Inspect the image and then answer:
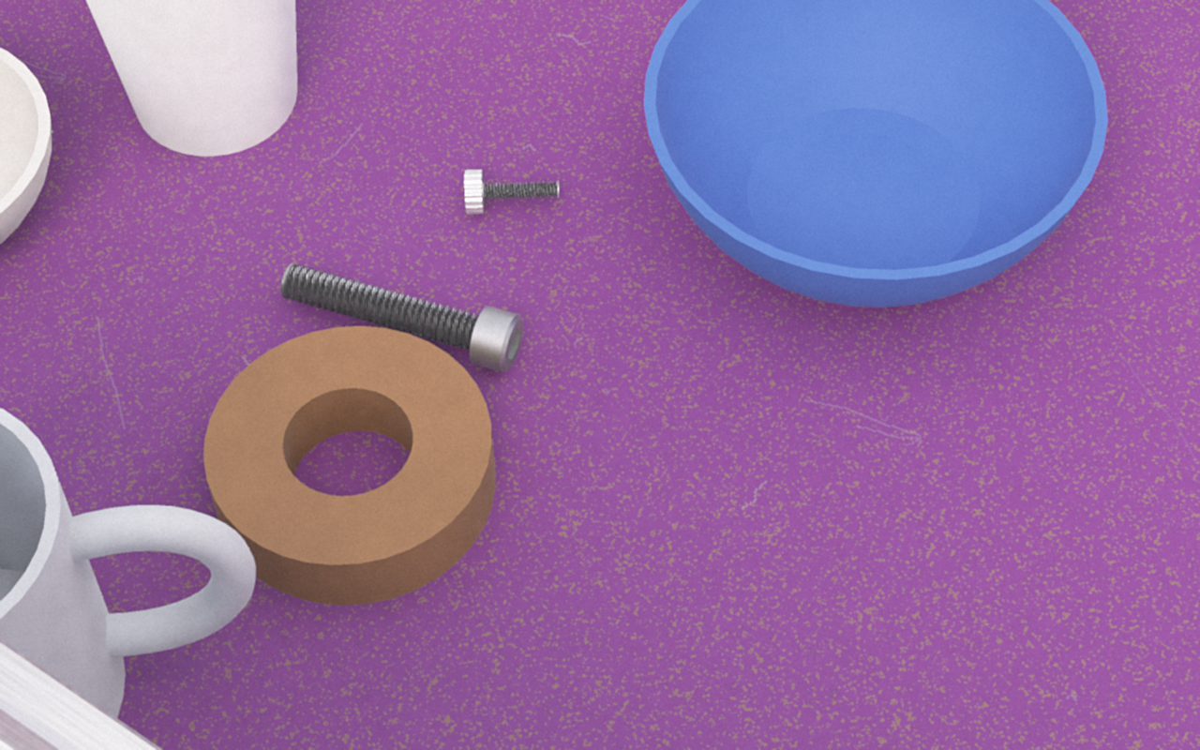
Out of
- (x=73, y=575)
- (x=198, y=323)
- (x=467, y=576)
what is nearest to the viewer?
(x=73, y=575)

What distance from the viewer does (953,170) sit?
63.8 cm

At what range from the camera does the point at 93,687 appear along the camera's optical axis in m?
0.530

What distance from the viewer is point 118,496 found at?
586mm

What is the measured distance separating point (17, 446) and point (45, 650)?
0.046 meters

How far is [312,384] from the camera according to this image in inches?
22.89

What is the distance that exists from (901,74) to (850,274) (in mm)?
103

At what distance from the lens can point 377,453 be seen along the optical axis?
0.592 meters

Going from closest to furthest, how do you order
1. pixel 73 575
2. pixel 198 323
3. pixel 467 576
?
pixel 73 575 → pixel 467 576 → pixel 198 323

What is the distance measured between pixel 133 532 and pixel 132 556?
76mm

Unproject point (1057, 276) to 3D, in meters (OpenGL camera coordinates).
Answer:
(0.122, 0.026, -0.621)

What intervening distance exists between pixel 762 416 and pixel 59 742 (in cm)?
32.2

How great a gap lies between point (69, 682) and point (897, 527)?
0.203 meters

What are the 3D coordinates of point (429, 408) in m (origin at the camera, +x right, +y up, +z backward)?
(-0.042, -0.008, -0.577)

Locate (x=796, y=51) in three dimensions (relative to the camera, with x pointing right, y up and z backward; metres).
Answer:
(0.055, 0.090, -0.647)

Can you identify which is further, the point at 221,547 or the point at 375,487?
the point at 375,487

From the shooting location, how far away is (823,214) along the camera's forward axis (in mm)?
630

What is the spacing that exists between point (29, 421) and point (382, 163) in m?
0.122

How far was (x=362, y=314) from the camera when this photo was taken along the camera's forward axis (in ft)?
1.993

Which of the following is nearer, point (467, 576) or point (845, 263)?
point (467, 576)

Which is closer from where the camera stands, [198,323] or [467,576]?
[467,576]

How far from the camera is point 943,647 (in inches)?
21.92

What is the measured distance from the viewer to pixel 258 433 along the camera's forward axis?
22.56 inches
